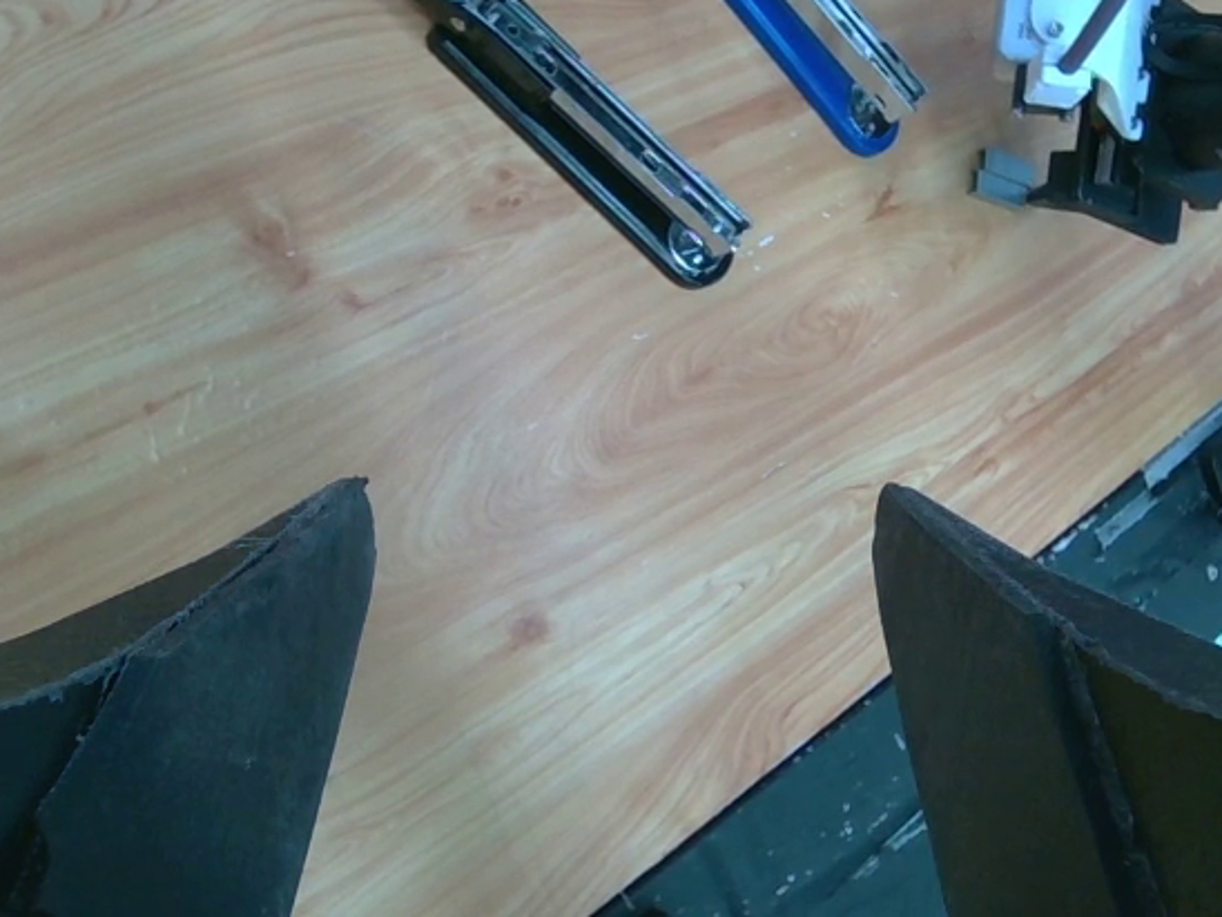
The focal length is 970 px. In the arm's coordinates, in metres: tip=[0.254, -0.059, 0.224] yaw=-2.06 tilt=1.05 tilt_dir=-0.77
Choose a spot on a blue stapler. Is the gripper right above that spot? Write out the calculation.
Blue stapler: pixel (839, 59)
Where the gripper would land: (358, 486)
Offset right in the picture ≈ 0.203 m
Offset up in the picture ≈ 0.194 m
Picture right, in the arm's axes = (cos(yaw), sin(yaw)) = (cos(-2.06), sin(-2.06)) = (-0.470, -0.883)
Picture up, in the arm's axes = (-sin(yaw), cos(yaw)) = (0.883, -0.470)
Move = offset right × picture right + offset up × picture up = 0.203 × (-0.470, -0.883) + 0.194 × (0.883, -0.470) = (0.076, -0.270) m
Goal = tip + move = (0.254, -0.059) + (0.076, -0.270) = (0.330, -0.329) m
Length of the move = √(0.076² + (-0.270)²) = 0.280 m
Lined up (within 0.02 m)? 0.280 ≥ 0.02, so no
